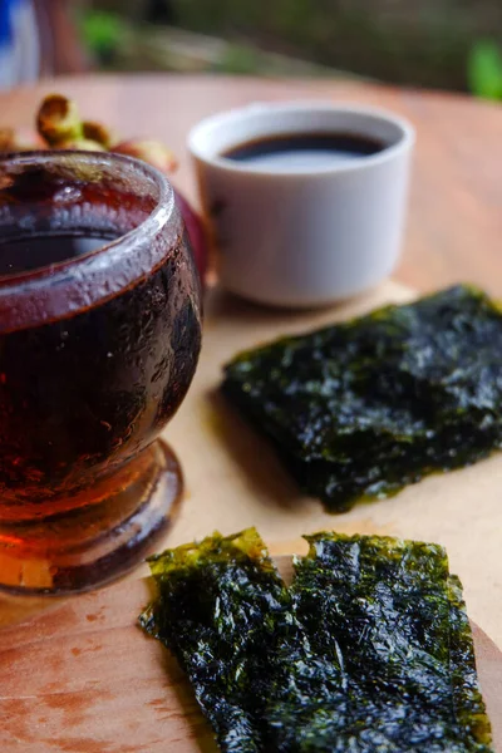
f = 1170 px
Input: Tell me how far into the scene the white ceramic cup sits, measured from the camera. Report lengths in mm.
Output: 372 millimeters
Input: Can I get the width of the white ceramic cup in mm?
Output: 67 millimeters
Input: what length is the cup rim near (300, 107)
Report lengths in mm.
Output: 76 millimeters
